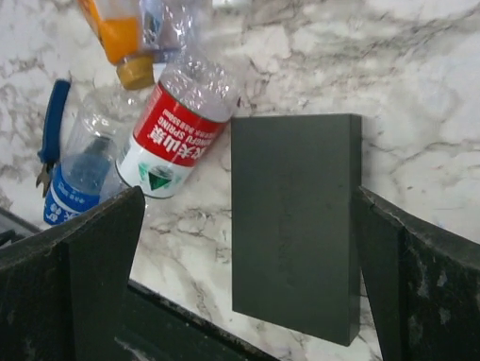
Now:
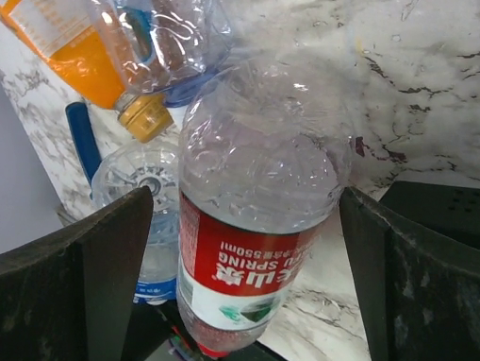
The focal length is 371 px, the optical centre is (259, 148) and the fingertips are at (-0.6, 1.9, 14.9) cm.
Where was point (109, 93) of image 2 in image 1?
[124, 50]
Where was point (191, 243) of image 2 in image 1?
[148, 111]
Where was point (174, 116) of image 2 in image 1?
[156, 68]
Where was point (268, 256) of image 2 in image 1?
[182, 126]
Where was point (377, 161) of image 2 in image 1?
[245, 109]
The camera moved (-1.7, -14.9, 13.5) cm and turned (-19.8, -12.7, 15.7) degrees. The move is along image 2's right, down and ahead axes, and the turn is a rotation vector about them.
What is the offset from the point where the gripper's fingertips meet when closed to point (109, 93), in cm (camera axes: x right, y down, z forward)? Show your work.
Same point in image 1: (124, 50)
Lens distortion: small
Without the rotation = (124, 50) rotated by (19.8, 12.7, -15.7) degrees = (158, -58)
Parallax in y = -58 - 93 = -151 px
Pixels from centre = -58 - 148 = -206 px
Depth = (focal length * move down - pixels from centre * move ahead) / parallax = (371 * (-14.9) - (-206) * 13.5) / (-151) = (-5527.9 - (-2781)) / (-151) = -2746.9 / (-151) = 18.2 cm
Right of the camera = (x - centre x) * depth / focal length = (109 - 259) * 18.2 / 371 = -7.4 cm
Down from the camera = (y - centre y) * depth / focal length = (93 - 148) * 18.2 / 371 = -2.7 cm
Offset = (right, down, depth) - fingertips = (-7.4, -2.7, 18.2) - (-0.6, 1.9, 14.9) = (-6.8, -4.6, 3.3) cm
Between the fingers? no
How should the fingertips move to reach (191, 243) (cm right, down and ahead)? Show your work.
Same point in image 1: (148, 111)
Lens distortion: small
Without the rotation = (148, 111) rotated by (19.8, 12.7, -15.7) degrees = (203, 0)
Parallax in y = 0 - 243 = -243 px
Pixels from centre = 0 - 148 = -148 px
Depth = (focal length * move down - pixels from centre * move ahead) / parallax = (371 * (-14.9) - (-148) * 13.5) / (-243) = (-5527.9 - (-1998)) / (-243) = -3529.9 / (-243) = 14.5 cm
Right of the camera = (x - centre x) * depth / focal length = (191 - 259) * 14.5 / 371 = -2.7 cm
Down from the camera = (y - centre y) * depth / focal length = (243 - 148) * 14.5 / 371 = 3.7 cm
Offset = (right, down, depth) - fingertips = (-2.7, 3.7, 14.5) - (-0.6, 1.9, 14.9) = (-2.1, 1.8, -0.4) cm
Between the fingers? maybe
